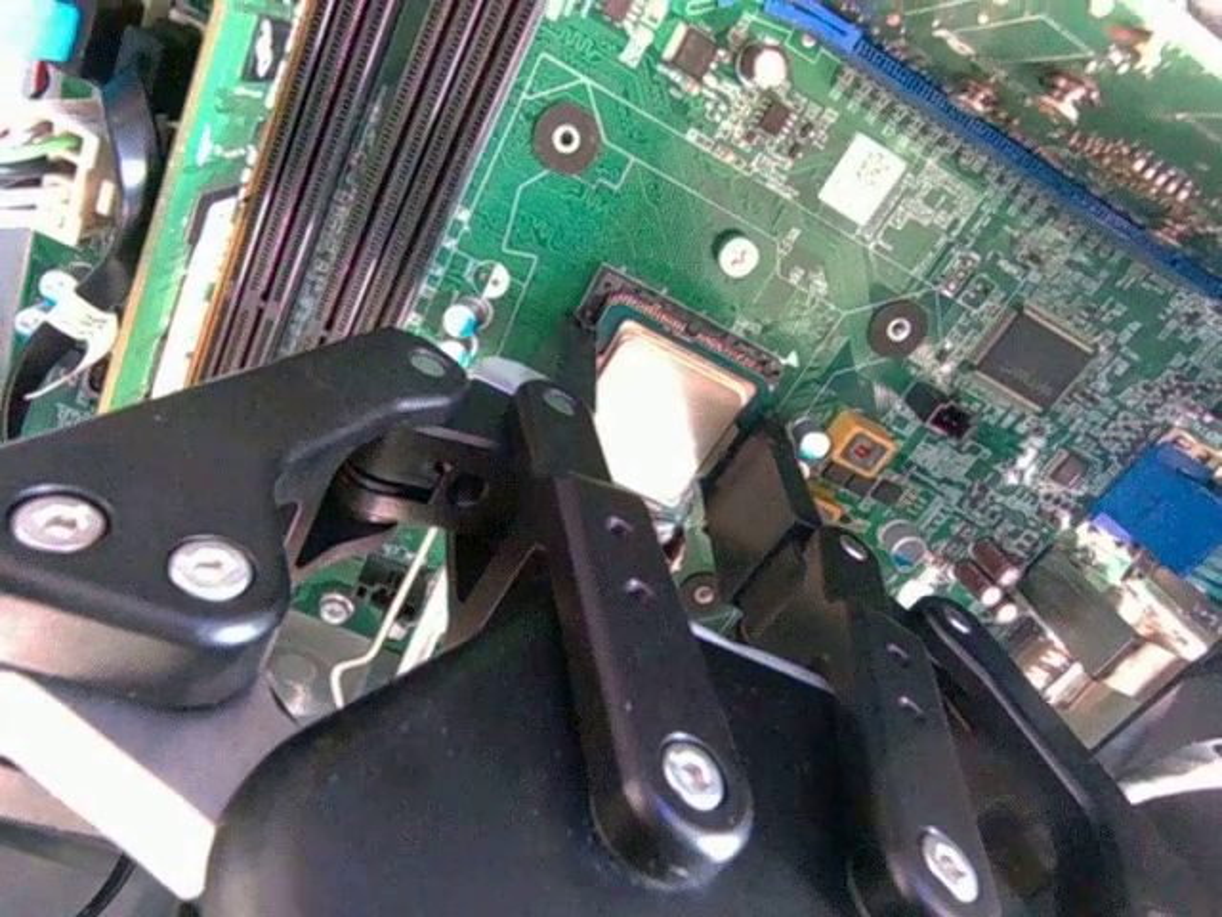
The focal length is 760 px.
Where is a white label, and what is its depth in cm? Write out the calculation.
Position in the image: (867, 172)
Edges: (839, 165), (887, 196)
Size in the image = sqrt((887 - 839)**2 + (196 - 165)**2) = 57 px
Physical size ~ 1.1 cm
Depth = focal length * physical size / size in the image = 760 * 1.1 / 57 = 14.7 cm
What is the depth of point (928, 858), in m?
0.069
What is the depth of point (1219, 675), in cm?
12.6
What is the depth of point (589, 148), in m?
0.137
